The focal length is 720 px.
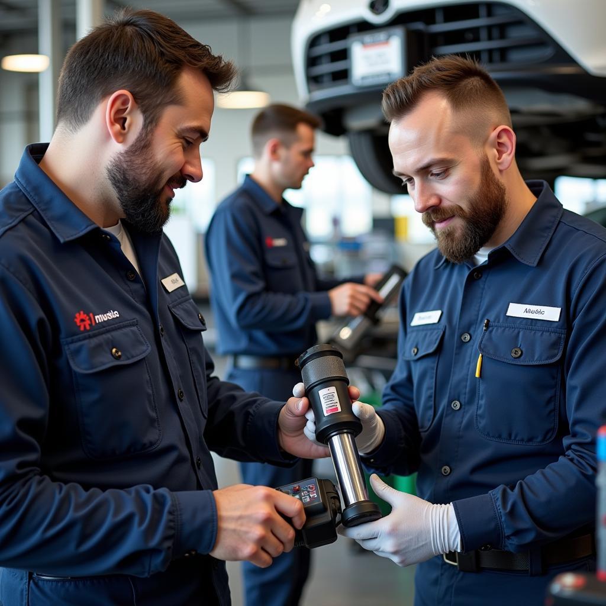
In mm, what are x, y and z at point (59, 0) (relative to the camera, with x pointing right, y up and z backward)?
(-1025, 1274, -3041)

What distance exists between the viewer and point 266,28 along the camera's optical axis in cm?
1138

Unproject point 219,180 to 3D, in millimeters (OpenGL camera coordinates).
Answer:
(-1401, 2054, -12086)

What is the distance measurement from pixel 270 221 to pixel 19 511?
220cm

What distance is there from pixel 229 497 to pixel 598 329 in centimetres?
73

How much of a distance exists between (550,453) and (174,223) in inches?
279

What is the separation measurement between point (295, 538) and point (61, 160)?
82 centimetres

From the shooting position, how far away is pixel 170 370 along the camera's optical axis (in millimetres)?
1382

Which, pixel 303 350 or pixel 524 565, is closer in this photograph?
pixel 524 565

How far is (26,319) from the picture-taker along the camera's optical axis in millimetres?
1157

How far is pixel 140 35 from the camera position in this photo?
1.34 meters

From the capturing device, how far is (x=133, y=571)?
46.3 inches

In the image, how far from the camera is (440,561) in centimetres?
154

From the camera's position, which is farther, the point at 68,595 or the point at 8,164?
the point at 8,164

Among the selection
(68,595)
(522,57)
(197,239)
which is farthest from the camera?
(197,239)

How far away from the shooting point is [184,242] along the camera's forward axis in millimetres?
8117

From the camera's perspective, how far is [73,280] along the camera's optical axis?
1254 millimetres

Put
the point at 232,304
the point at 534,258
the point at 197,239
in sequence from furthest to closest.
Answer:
the point at 197,239
the point at 232,304
the point at 534,258

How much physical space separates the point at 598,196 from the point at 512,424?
356 inches

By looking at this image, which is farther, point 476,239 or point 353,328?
point 353,328

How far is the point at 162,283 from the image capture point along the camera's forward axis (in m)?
1.53

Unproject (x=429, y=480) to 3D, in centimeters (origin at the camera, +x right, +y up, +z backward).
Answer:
(28, -39, -159)

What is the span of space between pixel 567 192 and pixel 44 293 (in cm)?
1076
